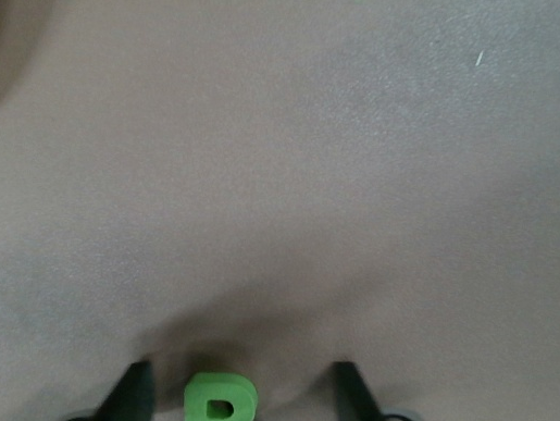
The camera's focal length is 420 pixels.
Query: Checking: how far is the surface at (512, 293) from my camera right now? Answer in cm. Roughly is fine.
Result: Approximately 14 cm.
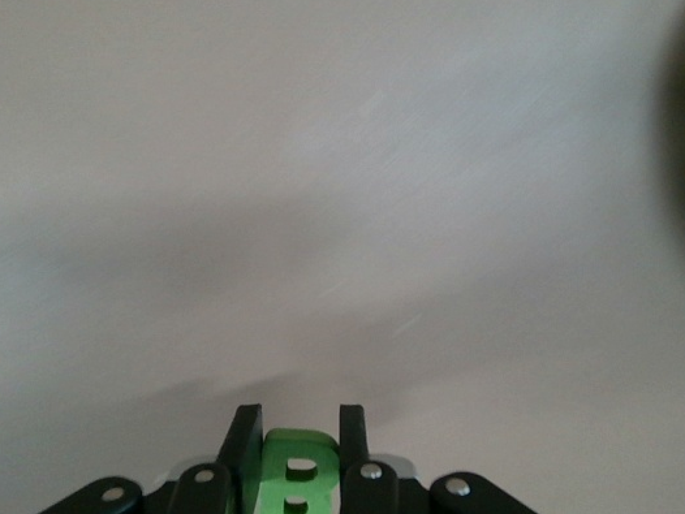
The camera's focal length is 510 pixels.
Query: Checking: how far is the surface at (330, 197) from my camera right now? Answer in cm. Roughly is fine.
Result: Approximately 20 cm.
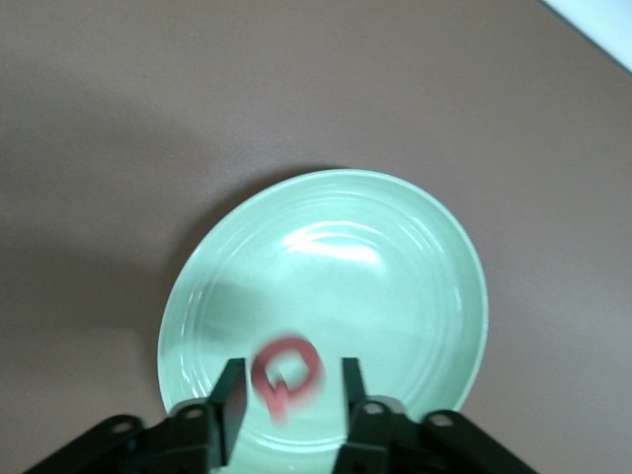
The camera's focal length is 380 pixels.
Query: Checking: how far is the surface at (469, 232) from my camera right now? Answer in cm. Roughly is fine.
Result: Approximately 26 cm.
